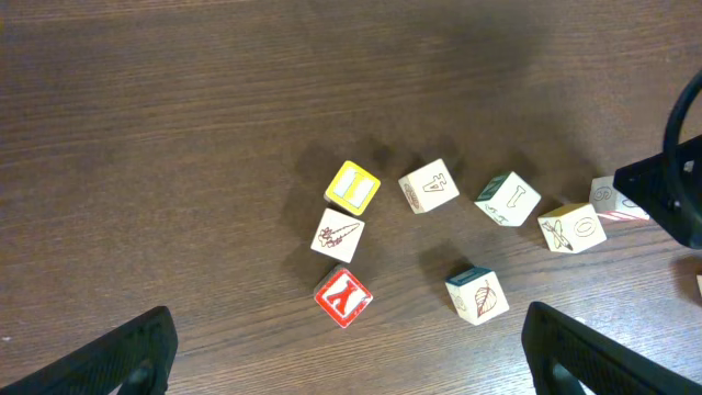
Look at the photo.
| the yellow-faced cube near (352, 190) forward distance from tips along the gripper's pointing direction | 16 cm |
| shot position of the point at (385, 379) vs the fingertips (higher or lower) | lower |
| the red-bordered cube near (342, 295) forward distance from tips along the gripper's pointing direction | 12 cm |
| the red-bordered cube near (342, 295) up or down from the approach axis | down |
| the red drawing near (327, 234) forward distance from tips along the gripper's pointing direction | 14 cm |
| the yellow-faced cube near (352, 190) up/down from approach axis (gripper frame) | down by 3 cm |
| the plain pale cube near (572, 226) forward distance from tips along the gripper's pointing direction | 16 cm |
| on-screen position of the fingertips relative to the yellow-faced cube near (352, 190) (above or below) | below |
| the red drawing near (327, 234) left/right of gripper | left |
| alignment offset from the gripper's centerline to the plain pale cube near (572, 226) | right by 17 cm and down by 7 cm |
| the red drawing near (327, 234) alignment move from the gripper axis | left by 2 cm and down by 6 cm |
